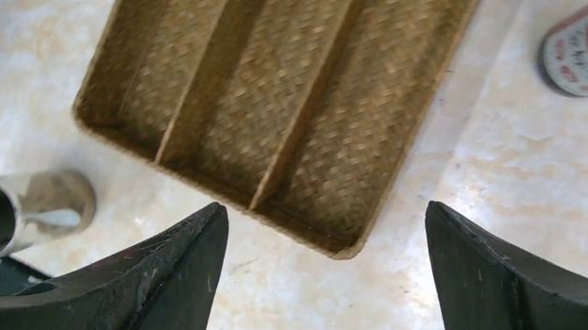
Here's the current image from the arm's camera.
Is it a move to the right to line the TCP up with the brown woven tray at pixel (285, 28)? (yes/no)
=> no
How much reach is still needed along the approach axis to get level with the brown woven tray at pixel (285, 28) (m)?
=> 0.236
